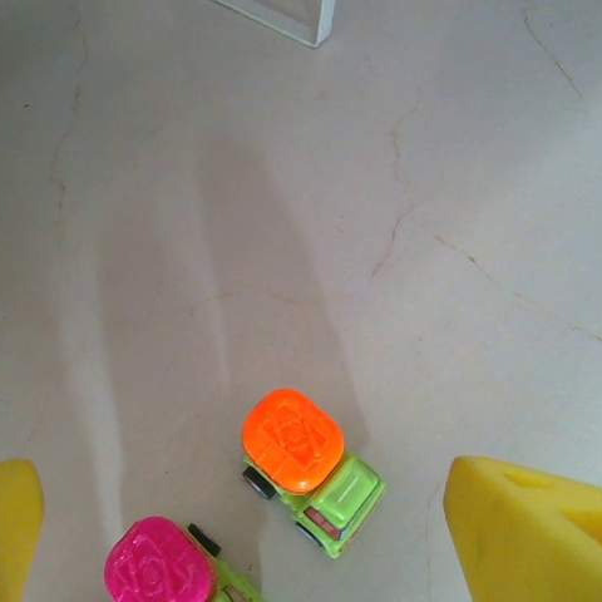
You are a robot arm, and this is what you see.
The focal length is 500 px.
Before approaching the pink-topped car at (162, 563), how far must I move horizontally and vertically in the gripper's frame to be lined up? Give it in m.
Shift 0.021 m left and 0.051 m down.
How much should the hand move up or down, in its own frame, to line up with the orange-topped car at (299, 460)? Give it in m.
It's 0.032 m down in the gripper's frame.
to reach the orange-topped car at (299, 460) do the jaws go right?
yes
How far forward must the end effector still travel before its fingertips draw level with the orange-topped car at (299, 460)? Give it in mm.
About 39 mm, forward only.
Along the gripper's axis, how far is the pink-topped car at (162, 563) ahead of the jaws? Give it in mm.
Around 20 mm to go.
